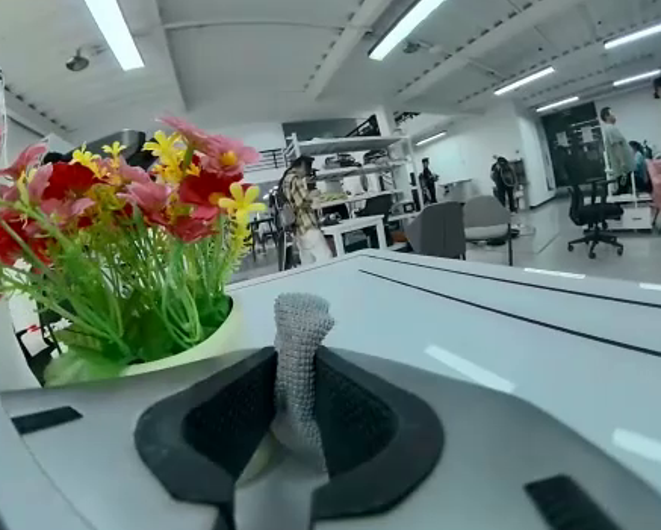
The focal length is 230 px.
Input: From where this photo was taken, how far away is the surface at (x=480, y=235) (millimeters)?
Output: Approximately 1948 millimeters.
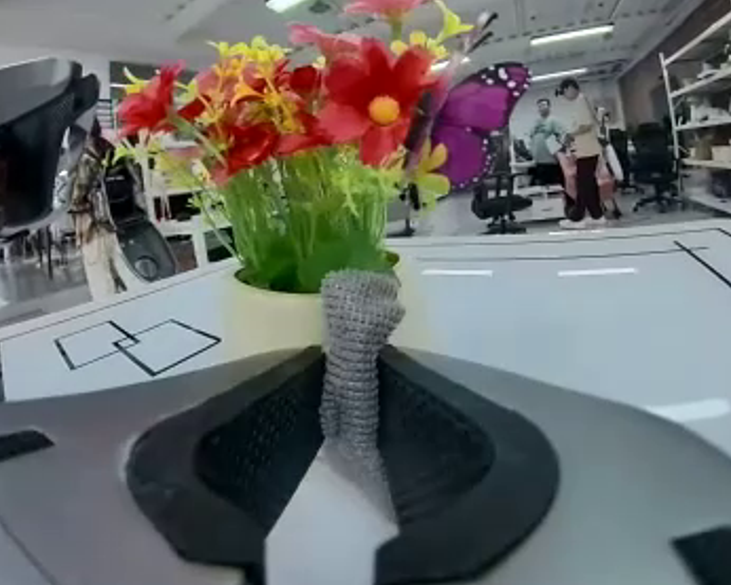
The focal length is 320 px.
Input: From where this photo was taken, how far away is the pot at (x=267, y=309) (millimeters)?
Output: Approximately 139 millimeters.
